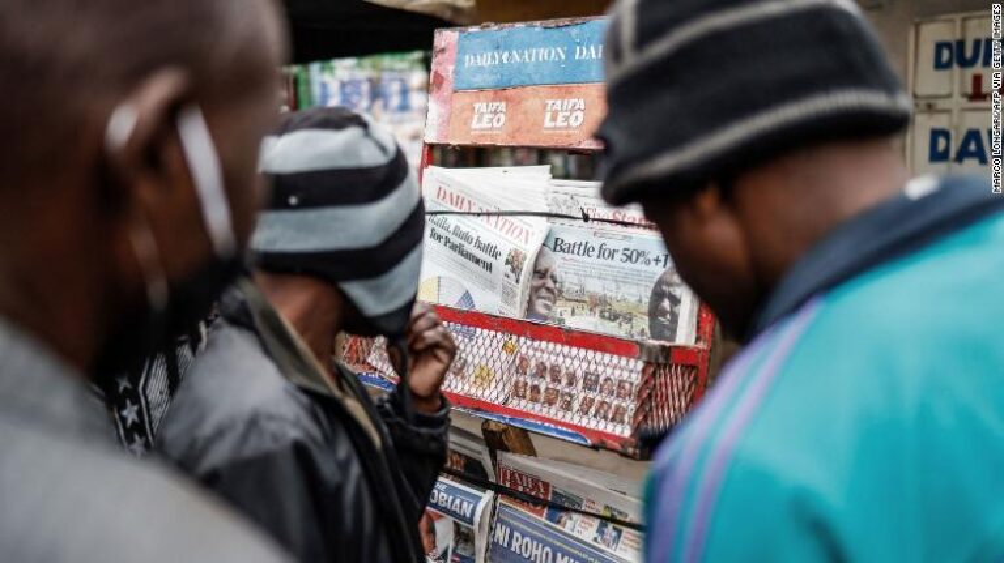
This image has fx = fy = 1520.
1. quick check: the spot at pixel (411, 400) or the spot at pixel (841, 158) closer to cam?
Going with the spot at pixel (841, 158).
2. how far away is the newspaper front page at (608, 273) from the camera in this shot
Measure in cm.
Somewhere near 302 cm.
3. Tell me how far it is between the newspaper front page at (608, 273) and the spot at pixel (641, 408). Measure in cm.
About 29 cm.
